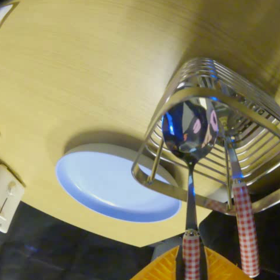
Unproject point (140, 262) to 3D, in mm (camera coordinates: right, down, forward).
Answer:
(-45, 704, 791)

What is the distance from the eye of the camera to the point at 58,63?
0.19 m

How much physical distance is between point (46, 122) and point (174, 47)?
207 mm

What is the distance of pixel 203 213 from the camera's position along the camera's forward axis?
1.046ft

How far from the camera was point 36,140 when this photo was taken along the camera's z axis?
29.4 cm

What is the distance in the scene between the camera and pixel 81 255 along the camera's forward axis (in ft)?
2.46

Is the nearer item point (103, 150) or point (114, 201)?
point (103, 150)

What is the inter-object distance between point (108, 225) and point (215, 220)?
1.094ft

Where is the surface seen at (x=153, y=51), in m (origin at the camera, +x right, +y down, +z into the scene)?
(0.006, -0.094, 0.158)

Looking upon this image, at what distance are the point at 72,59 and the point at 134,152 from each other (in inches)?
5.79

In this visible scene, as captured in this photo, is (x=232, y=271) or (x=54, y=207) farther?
(x=54, y=207)

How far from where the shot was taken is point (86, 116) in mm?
233

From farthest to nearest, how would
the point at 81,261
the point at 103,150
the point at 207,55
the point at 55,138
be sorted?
the point at 81,261, the point at 55,138, the point at 103,150, the point at 207,55

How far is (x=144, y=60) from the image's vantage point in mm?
167

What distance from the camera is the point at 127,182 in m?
0.30

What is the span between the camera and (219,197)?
0.27 meters

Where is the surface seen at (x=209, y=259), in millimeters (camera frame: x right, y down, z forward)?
(40, 87, 93)

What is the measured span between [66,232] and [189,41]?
3.273ft

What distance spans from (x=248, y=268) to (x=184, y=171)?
0.17 meters

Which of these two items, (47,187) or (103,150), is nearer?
(103,150)

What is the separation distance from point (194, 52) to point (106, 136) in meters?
0.15

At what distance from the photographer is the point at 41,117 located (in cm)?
25.5

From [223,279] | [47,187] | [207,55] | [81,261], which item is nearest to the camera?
[223,279]
